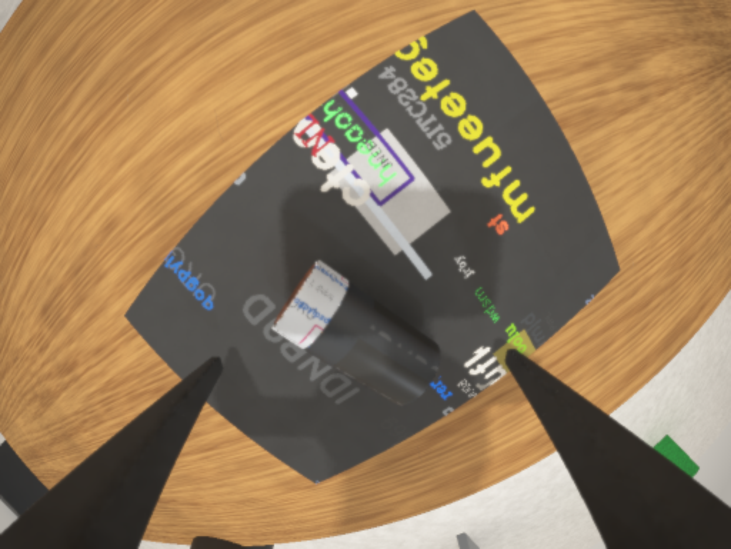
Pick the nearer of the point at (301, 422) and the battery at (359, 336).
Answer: The battery at (359, 336).
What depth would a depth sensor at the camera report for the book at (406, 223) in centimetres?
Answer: 10 centimeters.
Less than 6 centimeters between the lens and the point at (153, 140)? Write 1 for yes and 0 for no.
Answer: 0
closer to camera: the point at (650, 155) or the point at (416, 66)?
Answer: The point at (416, 66).
